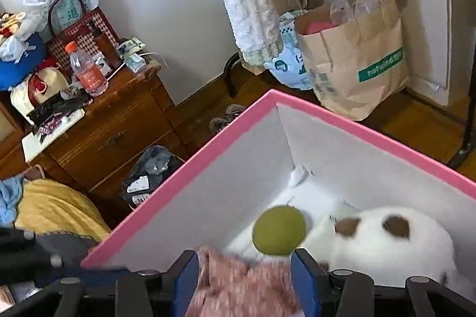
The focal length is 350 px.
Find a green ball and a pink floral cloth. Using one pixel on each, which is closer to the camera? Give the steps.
Green ball: pixel (279, 229), depth ≈ 29.7 cm
Pink floral cloth: pixel (237, 301), depth ≈ 21.8 cm
Depths: 21.8 < 29.7
Answer: pink floral cloth
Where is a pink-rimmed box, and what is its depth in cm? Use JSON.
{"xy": [173, 183], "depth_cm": 24.1}
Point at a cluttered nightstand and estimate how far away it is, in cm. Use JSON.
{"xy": [106, 130], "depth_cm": 95.0}
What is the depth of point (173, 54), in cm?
134.1
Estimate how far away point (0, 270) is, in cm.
15.6
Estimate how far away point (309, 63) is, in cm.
97.5
